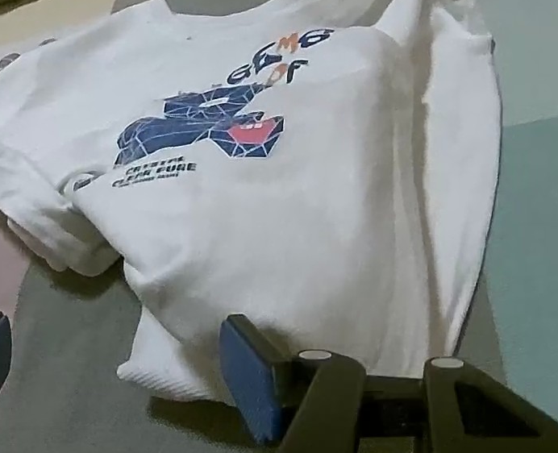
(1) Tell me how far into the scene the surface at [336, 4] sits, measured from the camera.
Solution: about 0.399 m
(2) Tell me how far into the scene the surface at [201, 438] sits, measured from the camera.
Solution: about 0.239 m
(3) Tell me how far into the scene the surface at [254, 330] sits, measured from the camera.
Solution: about 0.124 m
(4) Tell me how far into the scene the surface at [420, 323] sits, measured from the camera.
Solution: about 0.227 m
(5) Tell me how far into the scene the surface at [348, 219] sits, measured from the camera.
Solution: about 0.229 m
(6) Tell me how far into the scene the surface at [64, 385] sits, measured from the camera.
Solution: about 0.264 m
